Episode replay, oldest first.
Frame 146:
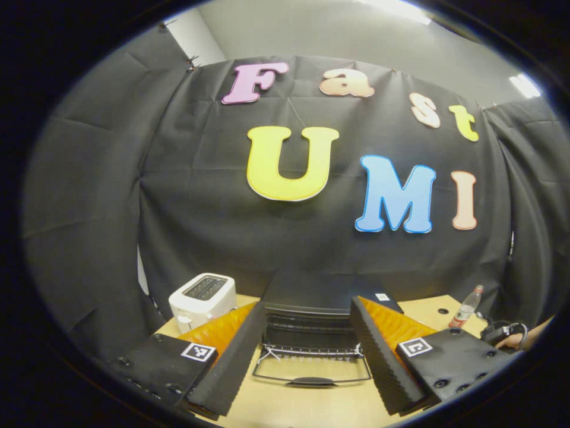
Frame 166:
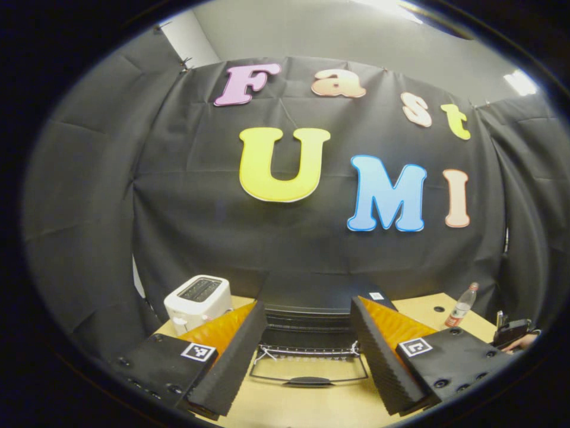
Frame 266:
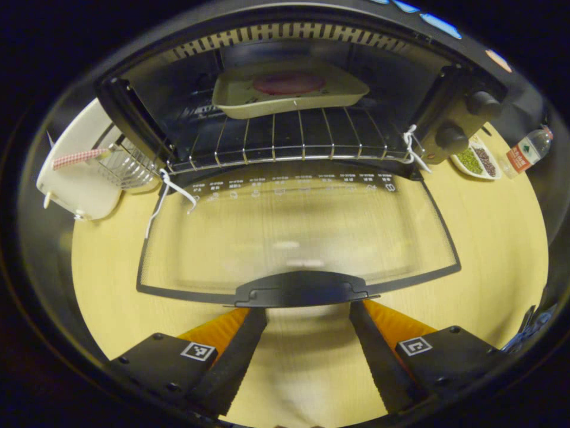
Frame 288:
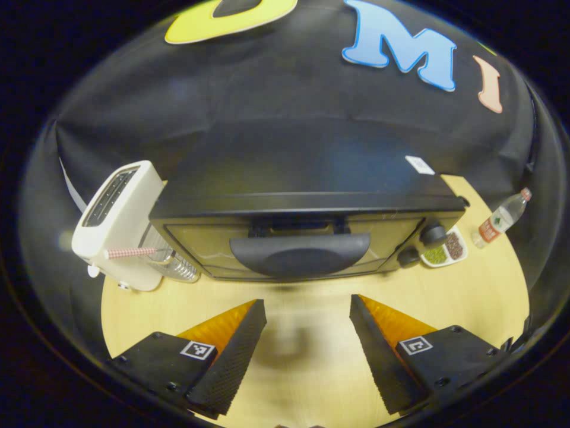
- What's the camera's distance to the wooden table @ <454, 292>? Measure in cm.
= 21.6
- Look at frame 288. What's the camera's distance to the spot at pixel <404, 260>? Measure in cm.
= 18.9
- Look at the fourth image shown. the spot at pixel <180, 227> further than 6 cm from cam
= yes
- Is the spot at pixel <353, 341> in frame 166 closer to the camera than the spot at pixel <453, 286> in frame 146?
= yes
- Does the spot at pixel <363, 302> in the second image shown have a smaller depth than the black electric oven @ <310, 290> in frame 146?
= yes
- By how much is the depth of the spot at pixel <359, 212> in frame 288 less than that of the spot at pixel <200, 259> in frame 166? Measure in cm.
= 60.5
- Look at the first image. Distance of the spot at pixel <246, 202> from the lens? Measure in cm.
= 69.3
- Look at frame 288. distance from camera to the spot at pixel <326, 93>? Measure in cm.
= 35.8
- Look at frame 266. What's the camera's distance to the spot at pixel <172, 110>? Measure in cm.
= 14.9
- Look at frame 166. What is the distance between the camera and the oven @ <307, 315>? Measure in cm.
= 36.0
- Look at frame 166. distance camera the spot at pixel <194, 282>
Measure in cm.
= 52.0
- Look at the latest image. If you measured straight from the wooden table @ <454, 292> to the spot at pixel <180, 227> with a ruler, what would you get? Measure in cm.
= 43.9
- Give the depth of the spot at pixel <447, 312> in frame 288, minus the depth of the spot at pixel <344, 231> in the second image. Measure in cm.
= -48.0
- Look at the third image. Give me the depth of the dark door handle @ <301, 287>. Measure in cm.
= 11.4
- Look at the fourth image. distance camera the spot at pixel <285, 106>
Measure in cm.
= 38.9
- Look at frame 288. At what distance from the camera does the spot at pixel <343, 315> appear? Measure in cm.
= 22.9
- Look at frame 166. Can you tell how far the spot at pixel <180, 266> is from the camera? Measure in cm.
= 74.6
